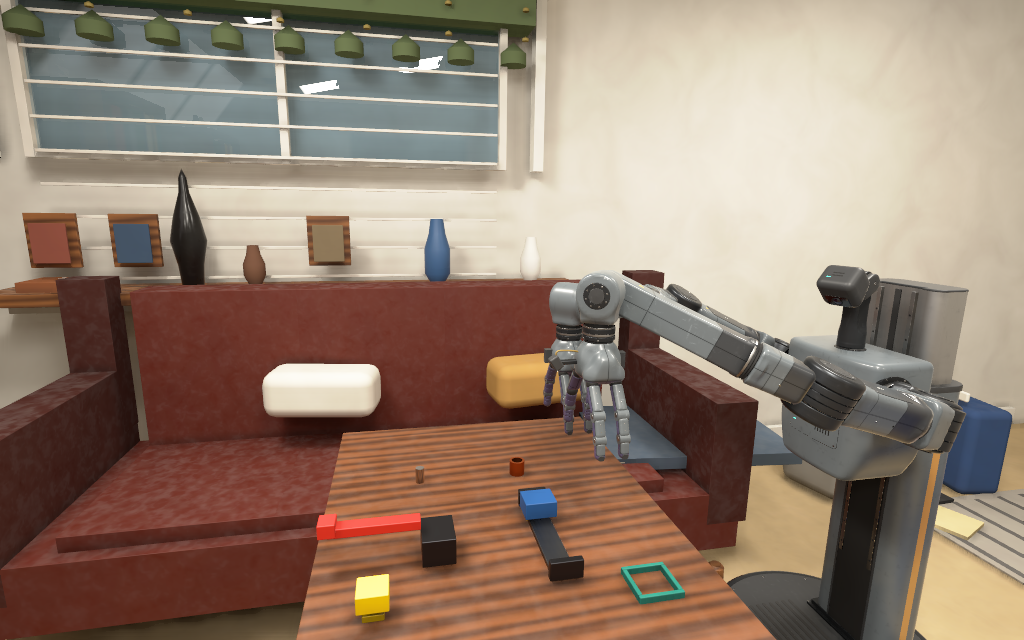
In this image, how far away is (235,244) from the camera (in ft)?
8.250

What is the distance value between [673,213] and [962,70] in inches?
76.30

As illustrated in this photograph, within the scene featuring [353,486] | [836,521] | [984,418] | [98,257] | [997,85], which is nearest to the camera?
[353,486]

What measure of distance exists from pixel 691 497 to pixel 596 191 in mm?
1595

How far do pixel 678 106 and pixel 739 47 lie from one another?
1.458 ft

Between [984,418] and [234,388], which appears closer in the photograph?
[234,388]

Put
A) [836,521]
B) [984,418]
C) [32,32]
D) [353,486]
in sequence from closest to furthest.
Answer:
[353,486], [836,521], [32,32], [984,418]

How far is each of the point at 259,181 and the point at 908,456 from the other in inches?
102.06

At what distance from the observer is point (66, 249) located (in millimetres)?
2192

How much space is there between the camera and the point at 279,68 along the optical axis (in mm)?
2303

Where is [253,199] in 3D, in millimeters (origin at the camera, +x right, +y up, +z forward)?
(-1188, 554, 2492)

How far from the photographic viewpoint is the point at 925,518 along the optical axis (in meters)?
1.343

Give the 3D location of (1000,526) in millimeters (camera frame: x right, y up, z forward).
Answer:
(2252, -952, 2500)

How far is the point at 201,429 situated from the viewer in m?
2.162

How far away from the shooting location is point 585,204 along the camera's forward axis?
2.823 m

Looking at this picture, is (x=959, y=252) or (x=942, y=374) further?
(x=959, y=252)

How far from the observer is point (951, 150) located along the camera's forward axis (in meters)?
3.221

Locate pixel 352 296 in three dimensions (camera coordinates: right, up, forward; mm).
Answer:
(-641, 94, 2180)

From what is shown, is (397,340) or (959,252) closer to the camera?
(397,340)

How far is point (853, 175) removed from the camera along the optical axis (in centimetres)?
311.7

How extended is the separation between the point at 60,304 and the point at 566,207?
2.184m

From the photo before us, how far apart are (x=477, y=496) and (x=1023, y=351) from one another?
4.305m

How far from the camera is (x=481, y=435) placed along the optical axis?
1.519 metres
